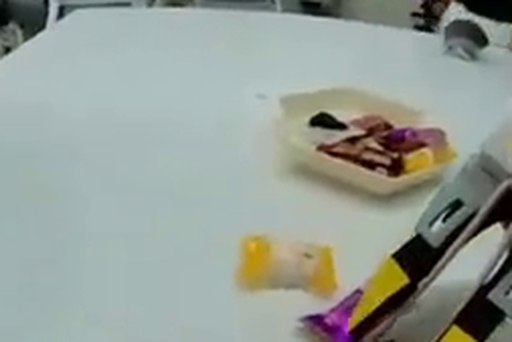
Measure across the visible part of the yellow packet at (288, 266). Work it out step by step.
Physical span ≈ 7.4 cm
Opposite edges: (238, 261), (337, 271)
Apparent span = √((337 - 238)² + (271 - 261)²) = 100 px
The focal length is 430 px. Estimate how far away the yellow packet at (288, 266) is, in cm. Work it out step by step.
Depth = focal length × physical span / apparent span = 430 × 7.4 / 100 = 31.8 cm
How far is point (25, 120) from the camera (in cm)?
48.9
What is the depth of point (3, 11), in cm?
200.2
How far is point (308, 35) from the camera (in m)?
0.896
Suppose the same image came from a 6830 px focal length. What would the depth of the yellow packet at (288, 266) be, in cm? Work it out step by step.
Depth = focal length × physical span / apparent span = 6830 × 7.4 / 100 = 505.4 cm
